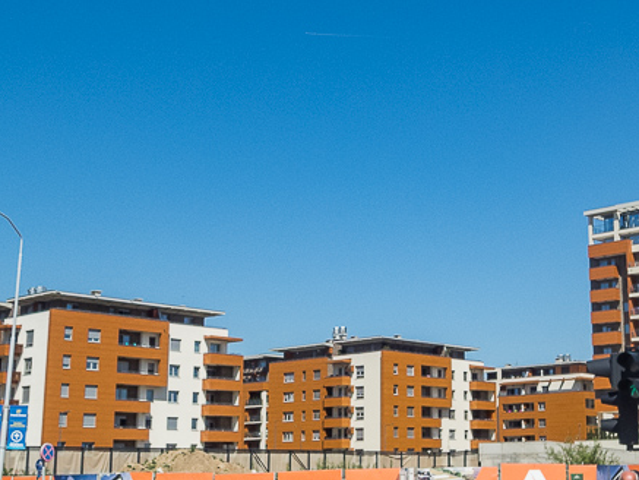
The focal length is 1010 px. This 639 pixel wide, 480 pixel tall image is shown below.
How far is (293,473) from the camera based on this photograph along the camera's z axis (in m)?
35.3

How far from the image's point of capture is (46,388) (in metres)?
82.3

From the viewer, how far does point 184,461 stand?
157 ft

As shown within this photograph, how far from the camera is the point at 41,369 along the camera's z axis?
83083 mm

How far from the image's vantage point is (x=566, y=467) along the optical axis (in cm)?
3721

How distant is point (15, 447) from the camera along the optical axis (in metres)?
42.1
